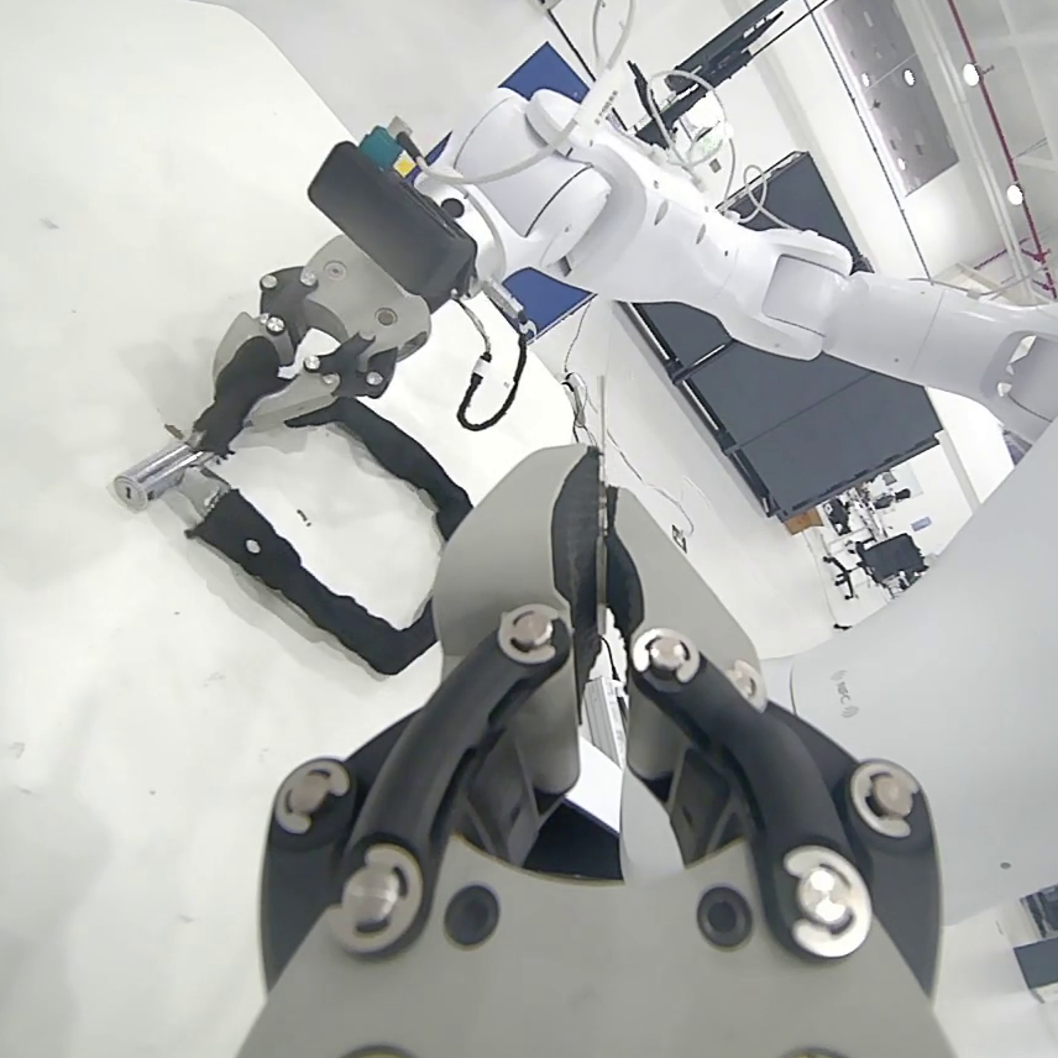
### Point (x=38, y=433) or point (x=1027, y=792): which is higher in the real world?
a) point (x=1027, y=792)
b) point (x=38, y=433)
a)

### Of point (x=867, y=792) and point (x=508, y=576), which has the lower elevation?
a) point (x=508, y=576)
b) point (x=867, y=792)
a)

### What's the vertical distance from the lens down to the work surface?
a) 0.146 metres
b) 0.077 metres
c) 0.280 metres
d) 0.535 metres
c)

